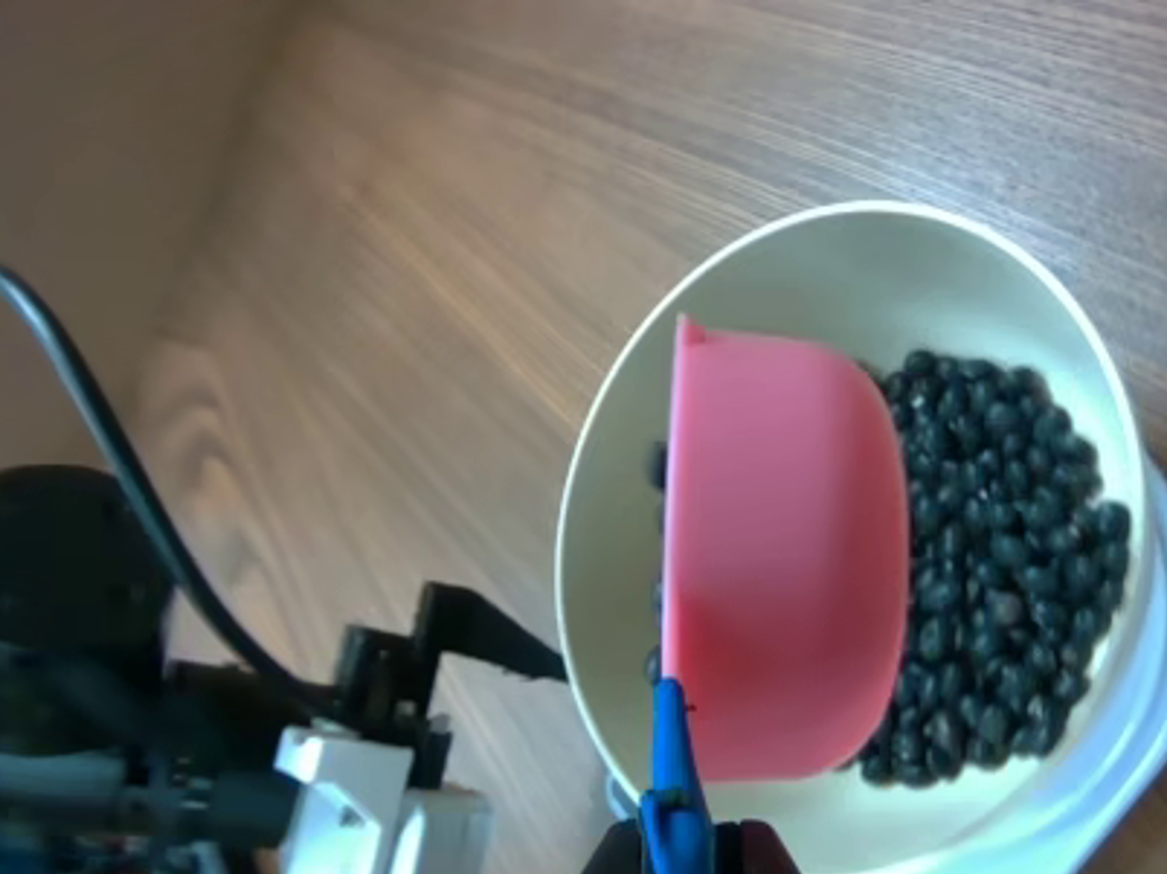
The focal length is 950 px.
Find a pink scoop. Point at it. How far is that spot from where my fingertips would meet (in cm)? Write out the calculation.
Where the fingertips would meet: at (694, 866), depth ≈ 9.5 cm
Pink scoop: at (785, 582), depth ≈ 13.0 cm
Forward = object depth - fingertip depth = 13.0 - 9.5 = 3.5 cm
Right of the fingertips ≈ 1.2 cm
Down from the fingertips ≈ -2.6 cm
Total distance = √(forward² + right² + down²) = √(3.5² + 1.2² + (-2.6)²) = 4.5 cm
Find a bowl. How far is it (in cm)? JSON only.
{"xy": [883, 280], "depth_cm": 25.7}
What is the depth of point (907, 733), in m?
0.26
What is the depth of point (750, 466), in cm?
13.1
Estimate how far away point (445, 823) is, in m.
0.25
